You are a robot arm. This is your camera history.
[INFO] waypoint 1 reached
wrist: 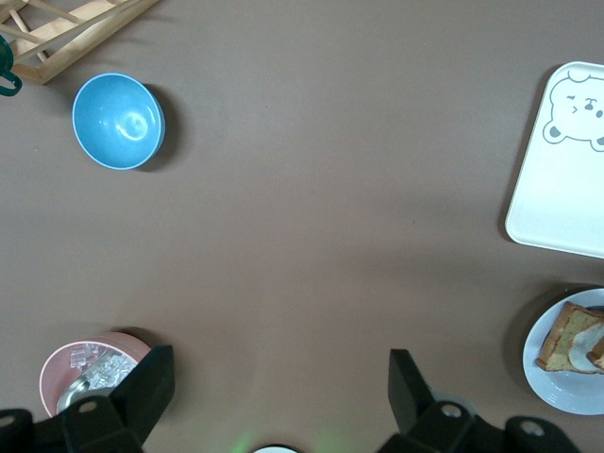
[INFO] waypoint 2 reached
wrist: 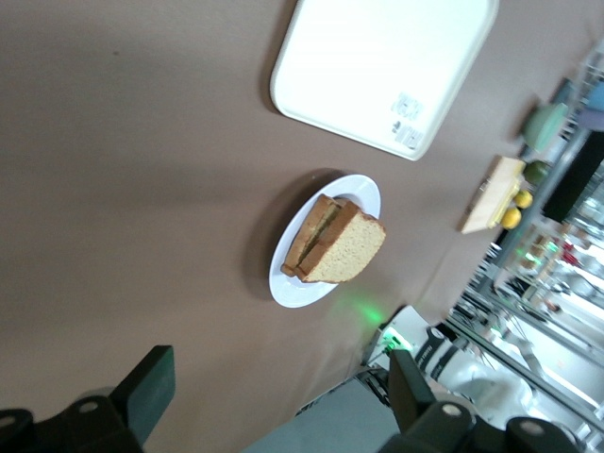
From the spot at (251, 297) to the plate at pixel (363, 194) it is 9 inches.
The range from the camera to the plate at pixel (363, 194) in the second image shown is 21 inches.
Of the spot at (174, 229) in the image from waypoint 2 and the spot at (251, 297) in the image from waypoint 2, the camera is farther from the spot at (251, 297) in the image from waypoint 2.
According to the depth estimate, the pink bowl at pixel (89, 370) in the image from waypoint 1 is 25 inches from the camera.
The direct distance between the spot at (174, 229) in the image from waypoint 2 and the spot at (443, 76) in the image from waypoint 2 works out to 19 inches.
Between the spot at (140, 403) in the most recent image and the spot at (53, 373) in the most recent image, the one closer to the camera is the spot at (140, 403) in the most recent image.
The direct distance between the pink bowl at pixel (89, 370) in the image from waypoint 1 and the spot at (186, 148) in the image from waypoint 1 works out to 16 inches.
